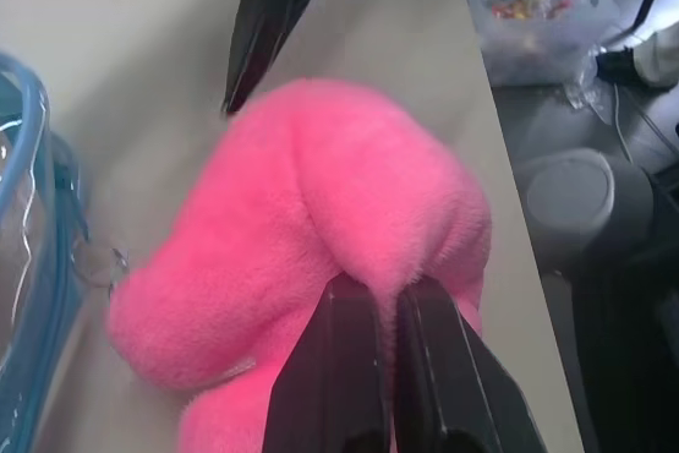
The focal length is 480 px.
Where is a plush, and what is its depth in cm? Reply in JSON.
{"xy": [324, 184], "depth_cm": 9.6}
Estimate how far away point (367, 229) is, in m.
0.086
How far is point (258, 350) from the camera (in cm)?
10.8
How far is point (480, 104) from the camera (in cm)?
21.0
